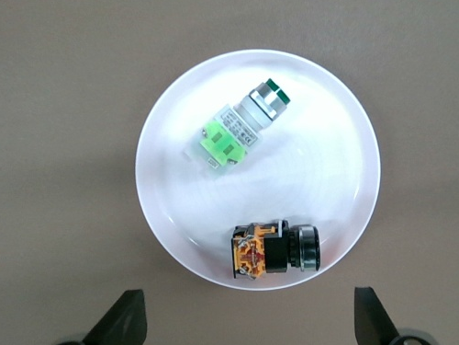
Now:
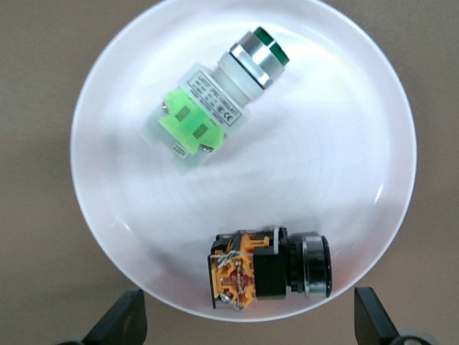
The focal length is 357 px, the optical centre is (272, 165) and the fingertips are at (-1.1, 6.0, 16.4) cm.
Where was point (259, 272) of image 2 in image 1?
[268, 251]
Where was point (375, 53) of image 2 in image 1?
[349, 96]
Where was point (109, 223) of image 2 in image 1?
[158, 215]
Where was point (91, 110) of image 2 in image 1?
[150, 134]
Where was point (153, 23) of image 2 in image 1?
[196, 75]
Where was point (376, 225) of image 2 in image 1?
[353, 219]
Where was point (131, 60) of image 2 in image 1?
[179, 99]
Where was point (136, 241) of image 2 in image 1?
[176, 229]
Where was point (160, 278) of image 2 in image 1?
[194, 257]
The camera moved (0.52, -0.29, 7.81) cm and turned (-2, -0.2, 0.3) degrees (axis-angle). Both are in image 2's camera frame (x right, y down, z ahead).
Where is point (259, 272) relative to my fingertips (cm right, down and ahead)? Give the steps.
Match in image 1: (268, 251)
Lens distortion: small
Corrected for the turn = (268, 251) rotated by (2, 0.2, -0.3) degrees = (270, 238)
Parallax in y = 238 - 272 = -34 px
Pixels from centre = 238 - 165 = 73 px
Depth = (focal length * move down - pixels from centre * move ahead) / parallax = (357 * (-0.29) - 73 * 7.81) / (-34) = (-103.53 - 570.13) / (-34) = -673.66 / (-34) = 19.8 cm
Right of the camera = (x - centre x) * depth / focal length = (259 - 272) * 19.8 / 357 = -0.7 cm
Down from the camera = (y - centre y) * depth / focal length = (272 - 165) * 19.8 / 357 = 5.9 cm
From the fingertips = (right, down, depth) - fingertips = (-0.7, 5.9, 19.8) - (-1.1, 6.0, 16.4) = (0.4, -0.1, 3.4) cm
Between the fingers? no
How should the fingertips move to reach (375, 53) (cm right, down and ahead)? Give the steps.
Match in image 1: (349, 96)
Lens distortion: small
Corrected for the turn = (349, 96) rotated by (2, 0.2, -0.3) degrees = (350, 83)
Parallax in y = 83 - 53 = 30 px
Pixels from centre = 83 - 165 = -82 px
Depth = (focal length * move down - pixels from centre * move ahead) / parallax = (357 * (-0.29) - (-82) * 7.81) / 30 = (-103.53 - (-640.42)) / 30 = 536.89 / 30 = 17.9 cm
Right of the camera = (x - centre x) * depth / focal length = (375 - 272) * 17.9 / 357 = 5.2 cm
Down from the camera = (y - centre y) * depth / focal length = (53 - 165) * 17.9 / 357 = -5.6 cm
From the fingertips = (right, down, depth) - fingertips = (5.2, -5.6, 17.9) - (-1.1, 6.0, 16.4) = (6.3, -11.6, 1.5) cm
Between the fingers? no
